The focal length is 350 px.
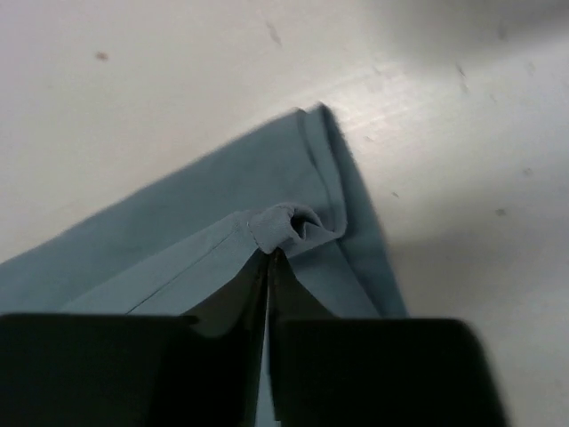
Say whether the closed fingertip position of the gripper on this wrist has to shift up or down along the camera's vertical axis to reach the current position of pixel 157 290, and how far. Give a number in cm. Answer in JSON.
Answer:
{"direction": "down", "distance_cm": 3.3}

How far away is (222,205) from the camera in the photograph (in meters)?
0.22

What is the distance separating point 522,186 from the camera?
165mm

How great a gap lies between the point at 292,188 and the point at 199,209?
6.5cm

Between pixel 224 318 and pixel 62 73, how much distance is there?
0.840 feet

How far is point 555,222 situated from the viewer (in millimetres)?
163

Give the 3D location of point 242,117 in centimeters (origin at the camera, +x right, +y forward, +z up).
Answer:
(-2.5, 20.6, 6.0)

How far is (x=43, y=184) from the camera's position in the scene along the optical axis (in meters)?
0.27

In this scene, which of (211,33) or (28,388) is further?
(211,33)

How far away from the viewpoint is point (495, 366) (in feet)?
0.59

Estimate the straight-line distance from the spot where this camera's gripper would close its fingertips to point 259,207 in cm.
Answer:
6.5

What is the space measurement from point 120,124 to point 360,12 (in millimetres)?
167

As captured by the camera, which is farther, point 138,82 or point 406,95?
point 138,82

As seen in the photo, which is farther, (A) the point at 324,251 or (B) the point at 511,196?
(A) the point at 324,251

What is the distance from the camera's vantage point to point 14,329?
0.108 ft

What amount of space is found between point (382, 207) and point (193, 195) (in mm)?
118

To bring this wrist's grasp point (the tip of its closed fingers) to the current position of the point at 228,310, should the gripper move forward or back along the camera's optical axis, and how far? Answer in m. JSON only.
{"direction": "back", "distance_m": 0.067}

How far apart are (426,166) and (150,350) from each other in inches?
6.80

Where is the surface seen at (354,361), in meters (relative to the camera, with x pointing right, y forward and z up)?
(0.006, 0.031, -0.013)

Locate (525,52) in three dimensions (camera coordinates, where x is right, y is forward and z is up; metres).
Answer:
(0.109, 0.156, 0.076)

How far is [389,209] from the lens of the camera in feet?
0.61

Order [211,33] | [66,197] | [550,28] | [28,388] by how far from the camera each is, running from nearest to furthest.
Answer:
[28,388] < [550,28] < [211,33] < [66,197]

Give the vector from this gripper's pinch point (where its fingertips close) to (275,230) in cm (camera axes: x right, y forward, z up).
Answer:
(0.2, 1.2, 1.1)

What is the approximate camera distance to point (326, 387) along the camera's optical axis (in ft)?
0.10

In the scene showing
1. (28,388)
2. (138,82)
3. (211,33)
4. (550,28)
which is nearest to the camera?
(28,388)

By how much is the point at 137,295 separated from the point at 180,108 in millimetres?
134

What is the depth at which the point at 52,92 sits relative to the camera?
9.90 inches
